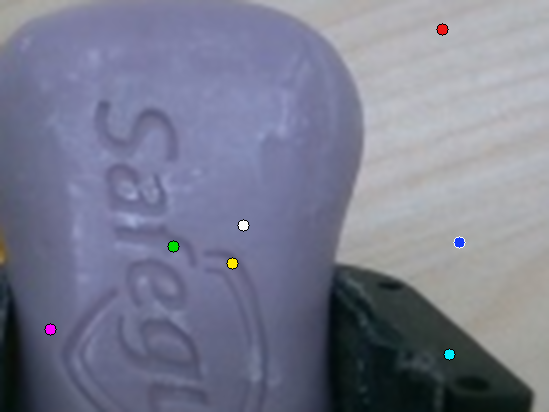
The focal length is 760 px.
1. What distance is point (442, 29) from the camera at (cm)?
21.0
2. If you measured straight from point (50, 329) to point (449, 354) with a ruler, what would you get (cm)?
4.1
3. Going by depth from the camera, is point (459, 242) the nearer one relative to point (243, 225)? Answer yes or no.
No.
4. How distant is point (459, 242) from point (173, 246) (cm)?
12.7
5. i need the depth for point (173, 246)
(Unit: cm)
8.1
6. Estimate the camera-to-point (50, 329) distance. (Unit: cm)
8.0
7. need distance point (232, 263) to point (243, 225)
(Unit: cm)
0.4
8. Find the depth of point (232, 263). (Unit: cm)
8.3
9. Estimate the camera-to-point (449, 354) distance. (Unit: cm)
7.9
